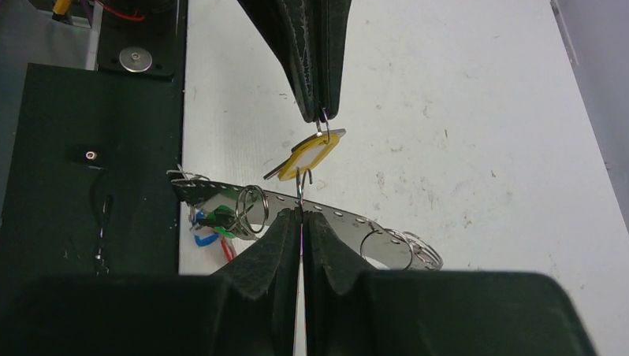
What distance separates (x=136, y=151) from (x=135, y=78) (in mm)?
78

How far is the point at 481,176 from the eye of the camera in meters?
0.48

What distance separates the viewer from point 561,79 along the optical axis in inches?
25.16

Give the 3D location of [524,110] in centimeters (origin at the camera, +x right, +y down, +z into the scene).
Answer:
(34.7, -11.1, 56.6)

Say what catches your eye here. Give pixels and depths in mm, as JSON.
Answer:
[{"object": "yellow tag", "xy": [310, 157], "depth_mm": 155}]

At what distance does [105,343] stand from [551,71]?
2.582 ft

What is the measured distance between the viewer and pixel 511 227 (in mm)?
475

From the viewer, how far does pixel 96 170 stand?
297 mm

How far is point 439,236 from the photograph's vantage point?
0.42 metres

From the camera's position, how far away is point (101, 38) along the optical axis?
0.33 metres

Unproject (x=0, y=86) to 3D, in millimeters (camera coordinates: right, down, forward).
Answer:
(-273, -80, 289)

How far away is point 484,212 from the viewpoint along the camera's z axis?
0.46m

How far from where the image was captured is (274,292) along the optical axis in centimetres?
7.6

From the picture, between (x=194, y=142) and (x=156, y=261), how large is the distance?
0.394ft

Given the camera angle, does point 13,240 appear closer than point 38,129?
Yes

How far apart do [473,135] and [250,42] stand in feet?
1.11

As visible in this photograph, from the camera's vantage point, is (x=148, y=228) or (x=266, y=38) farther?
(x=148, y=228)

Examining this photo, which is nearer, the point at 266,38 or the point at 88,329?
the point at 88,329
